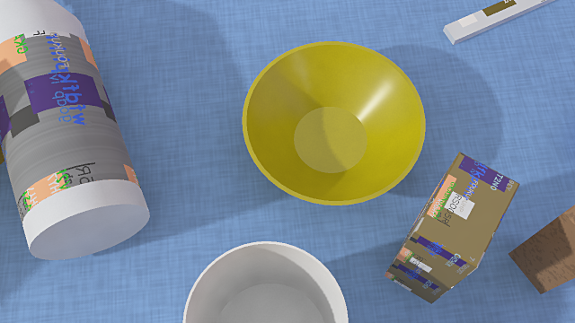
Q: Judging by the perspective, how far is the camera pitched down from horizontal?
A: 67 degrees.
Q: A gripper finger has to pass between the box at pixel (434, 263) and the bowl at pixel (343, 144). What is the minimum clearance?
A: 0.02 m.
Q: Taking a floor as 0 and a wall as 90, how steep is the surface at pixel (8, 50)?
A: 13 degrees.
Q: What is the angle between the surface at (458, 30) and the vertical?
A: 90 degrees.
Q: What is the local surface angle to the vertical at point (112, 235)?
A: 0 degrees.
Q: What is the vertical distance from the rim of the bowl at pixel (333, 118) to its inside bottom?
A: 0.03 m.
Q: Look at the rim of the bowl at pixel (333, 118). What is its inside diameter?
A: 0.10 m.
